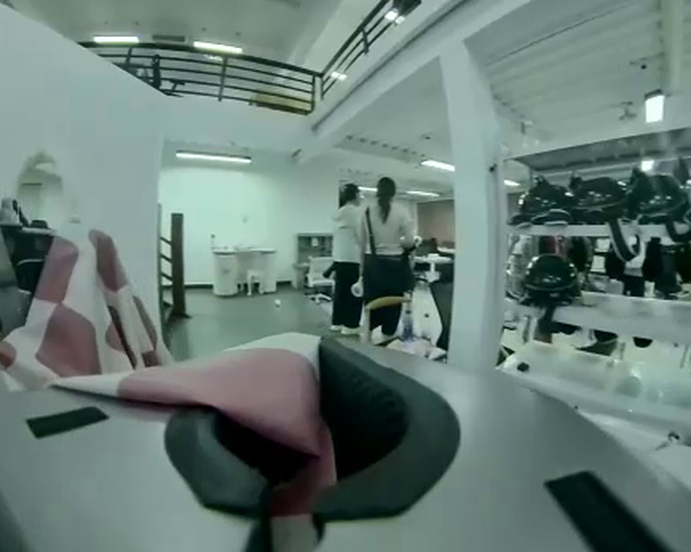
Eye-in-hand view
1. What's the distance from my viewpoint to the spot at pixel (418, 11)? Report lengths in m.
approximately 1.048 metres
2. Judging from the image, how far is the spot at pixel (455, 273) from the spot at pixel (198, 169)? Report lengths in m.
approximately 4.070 metres
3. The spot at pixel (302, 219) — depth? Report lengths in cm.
approximately 448.1 centimetres
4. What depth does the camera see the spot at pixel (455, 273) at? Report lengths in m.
approximately 1.431 metres
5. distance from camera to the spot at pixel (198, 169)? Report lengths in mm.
approximately 3361 millimetres
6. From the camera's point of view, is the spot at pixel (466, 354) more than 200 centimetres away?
no
